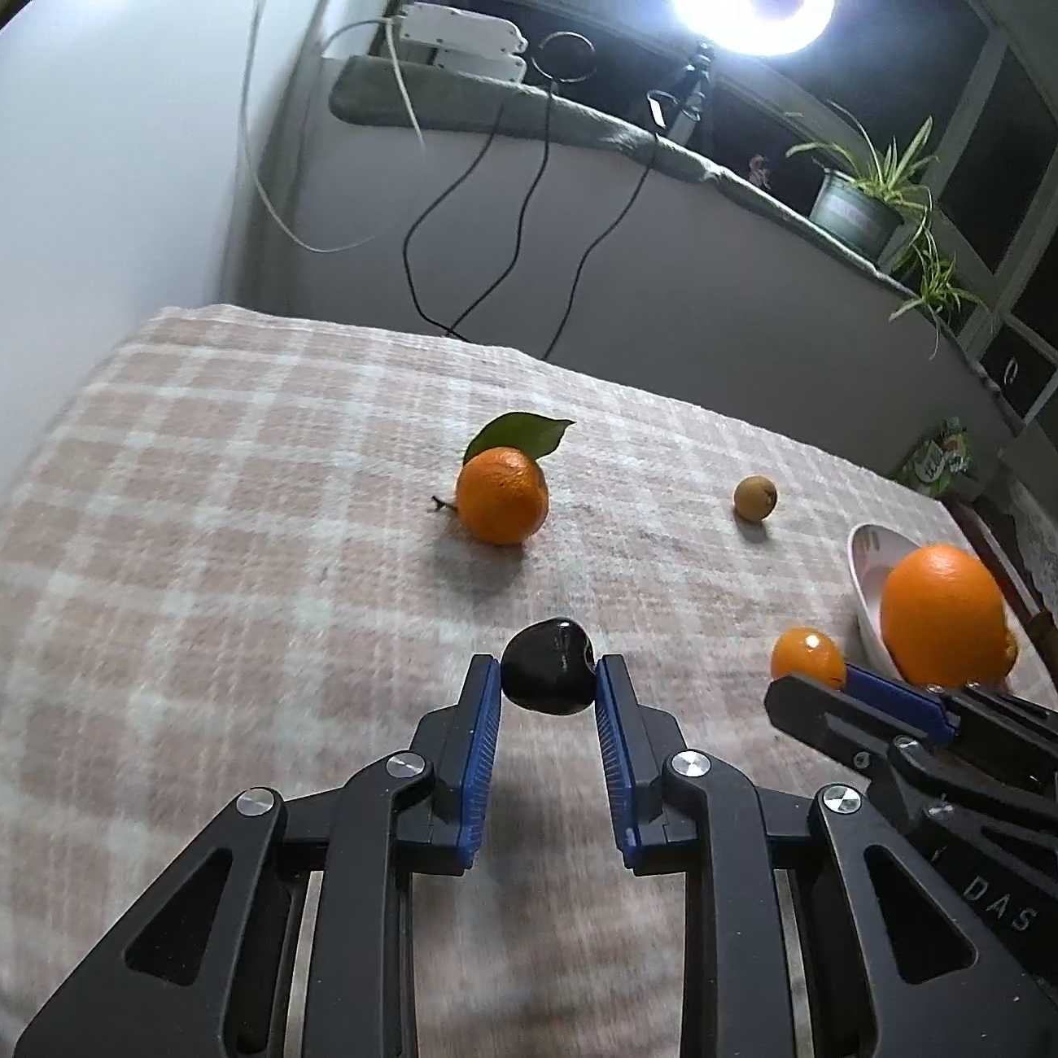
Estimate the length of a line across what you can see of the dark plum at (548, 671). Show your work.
Physical span ≈ 2.5 cm
Edge pixels: (548, 619), (548, 714)
Apparent span = 714 − 619 = 95 px
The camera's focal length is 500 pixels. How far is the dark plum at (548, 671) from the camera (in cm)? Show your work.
Depth = focal length × physical span ÷ apparent span = 500 × 2.5 ÷ 95 = 13.2 cm
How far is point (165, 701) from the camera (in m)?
0.11
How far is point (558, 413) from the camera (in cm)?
27.8
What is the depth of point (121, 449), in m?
0.15
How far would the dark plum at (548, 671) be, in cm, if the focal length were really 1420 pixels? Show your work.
Depth = focal length × physical span ÷ apparent span = 1420 × 2.5 ÷ 95 = 37.4 cm
